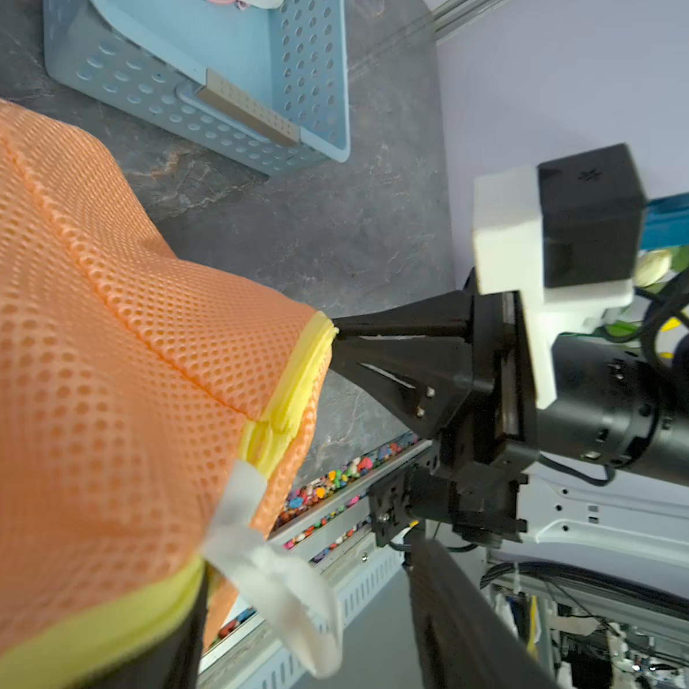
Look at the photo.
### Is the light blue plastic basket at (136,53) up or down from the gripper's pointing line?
Up.

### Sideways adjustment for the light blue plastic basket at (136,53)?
3.5 inches left.

